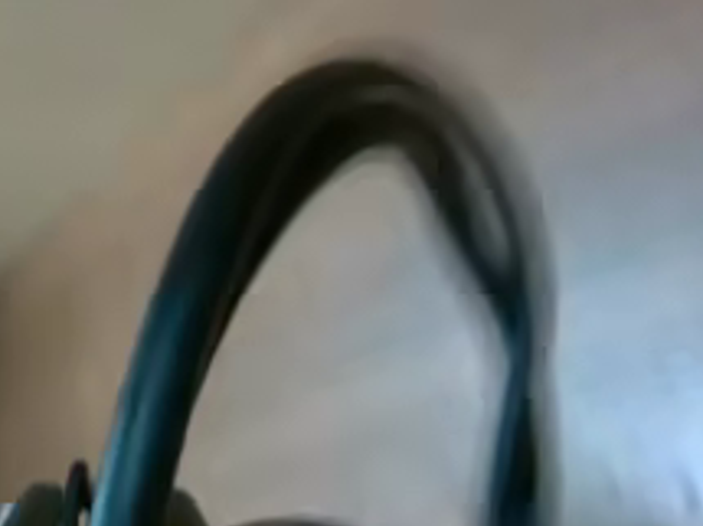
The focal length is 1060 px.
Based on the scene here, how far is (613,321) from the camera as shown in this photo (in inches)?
17.11

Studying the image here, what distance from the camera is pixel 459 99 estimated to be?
517mm

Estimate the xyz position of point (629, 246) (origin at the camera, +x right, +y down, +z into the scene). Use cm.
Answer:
(10.1, -0.8, 43.2)

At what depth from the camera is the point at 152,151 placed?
79.7cm

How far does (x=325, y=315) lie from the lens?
1.938ft

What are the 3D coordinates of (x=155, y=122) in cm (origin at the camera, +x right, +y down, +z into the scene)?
(-14.9, -10.7, 79.5)

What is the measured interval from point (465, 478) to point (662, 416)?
0.345 feet

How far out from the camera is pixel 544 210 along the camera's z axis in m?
0.469

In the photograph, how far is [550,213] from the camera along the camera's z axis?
46.5 cm

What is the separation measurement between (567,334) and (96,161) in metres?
0.504

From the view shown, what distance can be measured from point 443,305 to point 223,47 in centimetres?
27.4

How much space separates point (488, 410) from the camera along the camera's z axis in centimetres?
48.4

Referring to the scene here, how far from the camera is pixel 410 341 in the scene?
53.0 centimetres

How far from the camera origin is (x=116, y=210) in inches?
33.33

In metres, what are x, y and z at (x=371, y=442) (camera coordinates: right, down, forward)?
(0.007, 0.087, 0.549)
